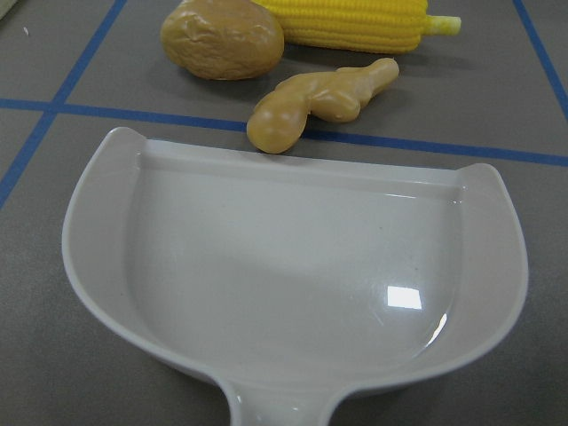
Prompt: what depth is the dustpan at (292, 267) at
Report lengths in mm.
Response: Approximately 237 mm.

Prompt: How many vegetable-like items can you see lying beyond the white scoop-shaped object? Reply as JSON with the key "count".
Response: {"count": 3}

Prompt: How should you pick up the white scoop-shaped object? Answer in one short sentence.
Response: Grip it by the narrow neck and keep it level.

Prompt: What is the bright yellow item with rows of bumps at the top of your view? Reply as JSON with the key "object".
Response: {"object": "corn cob"}

